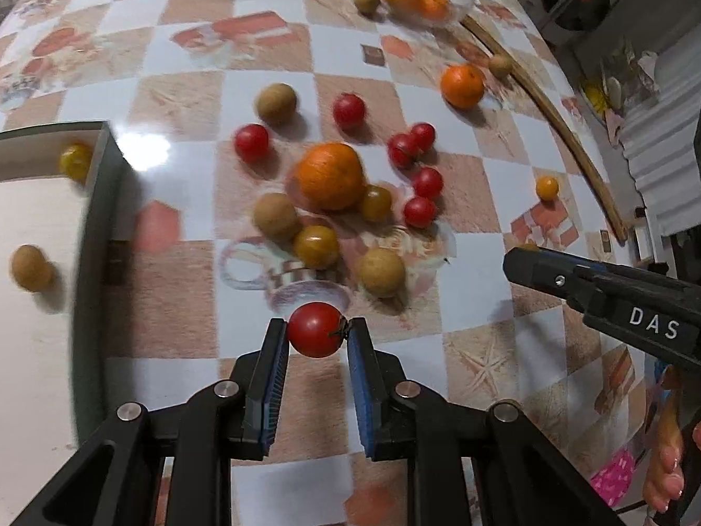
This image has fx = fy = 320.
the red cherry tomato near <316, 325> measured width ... 2 cm
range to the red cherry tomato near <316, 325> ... 11 cm
